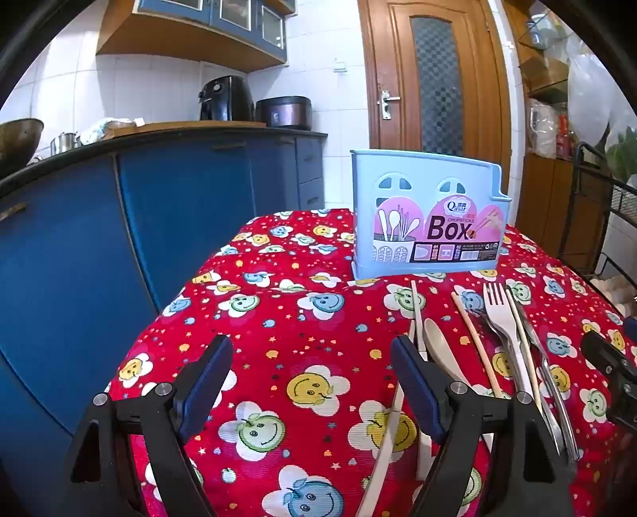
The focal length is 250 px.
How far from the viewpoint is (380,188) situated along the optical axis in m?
0.22

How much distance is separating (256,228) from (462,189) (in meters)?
0.35

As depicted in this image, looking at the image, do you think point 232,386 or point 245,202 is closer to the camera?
point 232,386

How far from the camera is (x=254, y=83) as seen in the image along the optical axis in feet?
4.15

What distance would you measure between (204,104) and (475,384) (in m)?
1.15

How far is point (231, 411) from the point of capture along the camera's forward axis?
0.13 metres

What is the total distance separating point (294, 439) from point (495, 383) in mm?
133

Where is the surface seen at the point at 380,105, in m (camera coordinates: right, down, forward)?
(0.377, -0.940, 1.113)

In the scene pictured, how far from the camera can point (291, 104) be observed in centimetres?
103.5

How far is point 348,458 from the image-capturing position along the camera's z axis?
101 millimetres

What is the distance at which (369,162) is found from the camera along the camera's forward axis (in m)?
0.21

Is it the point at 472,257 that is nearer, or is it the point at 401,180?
the point at 401,180

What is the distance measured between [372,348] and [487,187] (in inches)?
7.98

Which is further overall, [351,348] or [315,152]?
[315,152]

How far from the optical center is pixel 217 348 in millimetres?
95

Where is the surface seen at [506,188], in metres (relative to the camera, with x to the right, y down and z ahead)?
(1.141, -0.499, 1.064)

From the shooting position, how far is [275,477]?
9.3 centimetres
